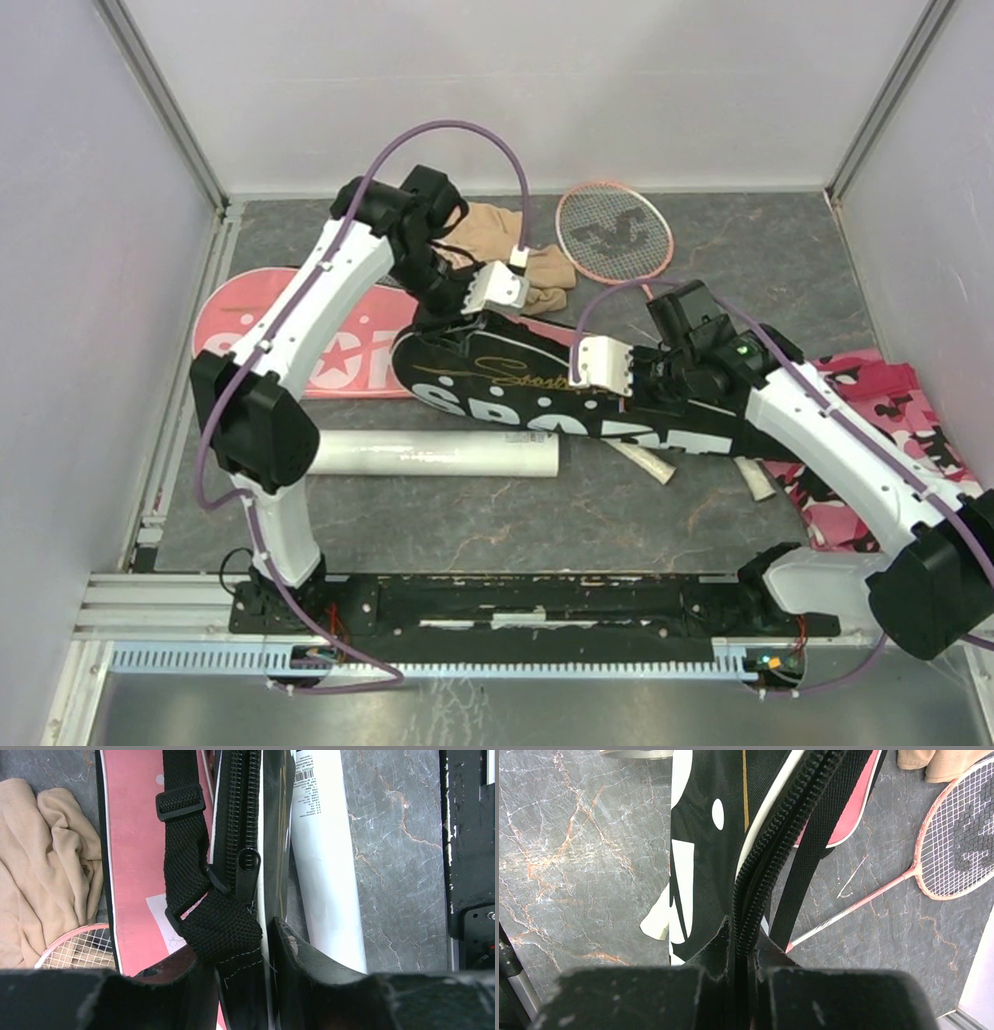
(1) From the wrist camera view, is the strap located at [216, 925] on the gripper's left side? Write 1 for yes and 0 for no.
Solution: 1
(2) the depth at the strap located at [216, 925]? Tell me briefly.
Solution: Its depth is about 3.5 in.
